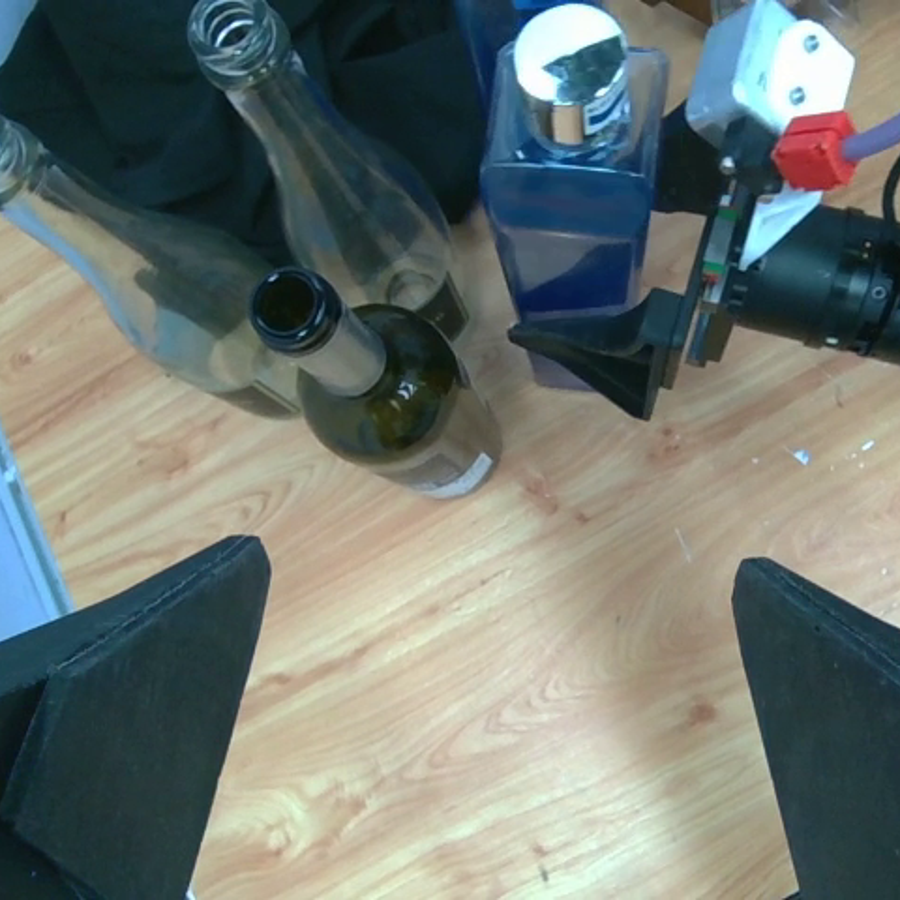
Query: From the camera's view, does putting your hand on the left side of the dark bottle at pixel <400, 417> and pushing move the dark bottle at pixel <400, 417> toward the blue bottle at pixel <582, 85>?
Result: Yes
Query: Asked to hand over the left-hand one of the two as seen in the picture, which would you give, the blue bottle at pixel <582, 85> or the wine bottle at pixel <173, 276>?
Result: The wine bottle
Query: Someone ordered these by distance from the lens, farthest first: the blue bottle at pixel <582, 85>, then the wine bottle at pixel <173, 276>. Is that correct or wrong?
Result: Wrong
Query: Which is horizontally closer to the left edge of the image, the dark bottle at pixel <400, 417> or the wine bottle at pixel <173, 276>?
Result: The wine bottle
